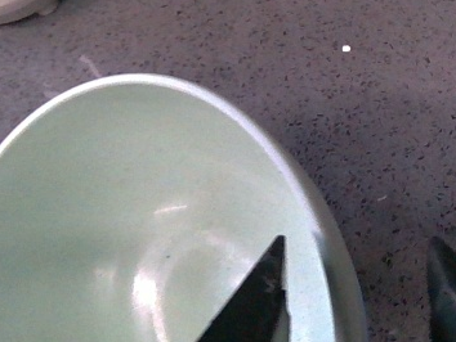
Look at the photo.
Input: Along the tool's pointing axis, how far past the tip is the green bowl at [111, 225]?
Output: 6.2 centimeters
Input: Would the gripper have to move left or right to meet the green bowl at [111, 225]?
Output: left
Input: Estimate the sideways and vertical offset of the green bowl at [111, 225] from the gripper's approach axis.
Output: left: 7.5 centimeters, down: 4.7 centimeters
